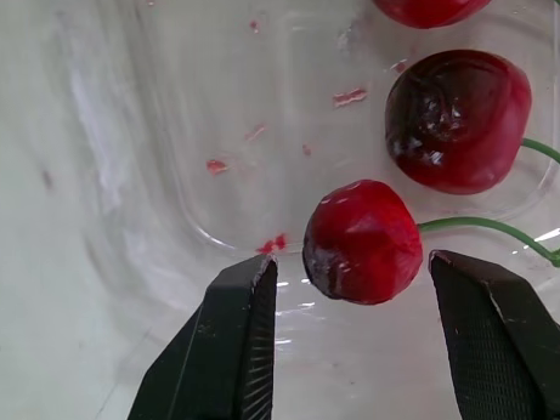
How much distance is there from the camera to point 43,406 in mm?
151

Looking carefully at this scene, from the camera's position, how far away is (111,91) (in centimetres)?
12.1

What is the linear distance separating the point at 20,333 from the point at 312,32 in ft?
0.39

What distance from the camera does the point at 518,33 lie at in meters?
0.11

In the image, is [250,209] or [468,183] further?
[250,209]

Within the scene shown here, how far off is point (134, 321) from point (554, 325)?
111 millimetres

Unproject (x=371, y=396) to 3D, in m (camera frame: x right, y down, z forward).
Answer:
(0.026, 0.053, 0.133)

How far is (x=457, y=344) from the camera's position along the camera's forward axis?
0.272 ft

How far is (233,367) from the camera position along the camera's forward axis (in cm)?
6.3

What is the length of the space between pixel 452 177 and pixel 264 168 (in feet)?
0.16

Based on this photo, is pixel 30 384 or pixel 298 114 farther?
pixel 30 384

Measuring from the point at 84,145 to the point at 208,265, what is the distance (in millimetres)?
44

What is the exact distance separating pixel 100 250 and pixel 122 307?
1.8 cm

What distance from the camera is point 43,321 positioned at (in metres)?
0.14

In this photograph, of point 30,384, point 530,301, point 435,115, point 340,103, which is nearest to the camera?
point 530,301

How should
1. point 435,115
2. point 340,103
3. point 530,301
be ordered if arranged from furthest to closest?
point 340,103 → point 435,115 → point 530,301

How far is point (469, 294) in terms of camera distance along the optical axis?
77 millimetres

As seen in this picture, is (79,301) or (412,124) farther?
(79,301)

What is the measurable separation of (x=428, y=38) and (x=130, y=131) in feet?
0.25

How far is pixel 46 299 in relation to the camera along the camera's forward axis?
0.460 feet

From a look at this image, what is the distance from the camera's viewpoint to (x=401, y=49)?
113mm

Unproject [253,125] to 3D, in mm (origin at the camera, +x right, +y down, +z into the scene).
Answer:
(-7, -21, 123)

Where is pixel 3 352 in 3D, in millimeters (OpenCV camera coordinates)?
(-82, 43, 147)
